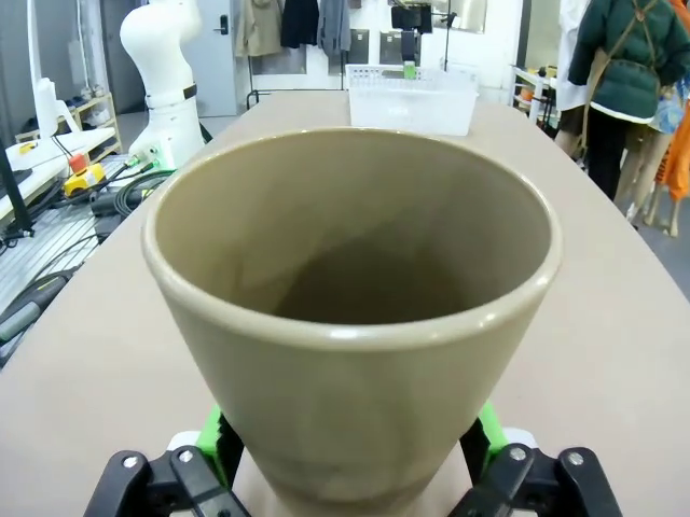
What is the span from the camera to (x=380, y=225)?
0.121 meters

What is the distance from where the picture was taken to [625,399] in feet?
0.683

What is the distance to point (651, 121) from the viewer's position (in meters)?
1.381

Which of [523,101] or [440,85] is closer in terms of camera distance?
[440,85]

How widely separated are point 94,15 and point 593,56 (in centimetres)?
446.7

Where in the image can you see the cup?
[356,355]

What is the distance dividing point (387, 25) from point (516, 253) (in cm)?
376.0

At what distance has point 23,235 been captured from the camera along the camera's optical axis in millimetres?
514

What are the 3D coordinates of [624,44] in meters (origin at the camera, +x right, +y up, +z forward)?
(1.138, 0.938, 1.108)

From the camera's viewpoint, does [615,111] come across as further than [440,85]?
Yes

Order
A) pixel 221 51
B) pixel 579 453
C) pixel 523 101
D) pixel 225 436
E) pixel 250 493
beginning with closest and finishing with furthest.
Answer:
pixel 579 453
pixel 225 436
pixel 250 493
pixel 523 101
pixel 221 51

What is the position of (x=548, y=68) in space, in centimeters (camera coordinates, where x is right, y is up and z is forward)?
(150.0, 152.8, 236.6)

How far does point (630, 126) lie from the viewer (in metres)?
1.378

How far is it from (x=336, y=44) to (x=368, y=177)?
363.5cm

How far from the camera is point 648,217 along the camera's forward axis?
2036 mm

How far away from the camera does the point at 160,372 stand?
0.231 metres

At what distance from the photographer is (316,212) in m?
0.118

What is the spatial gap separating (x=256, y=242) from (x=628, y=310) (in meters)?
0.317
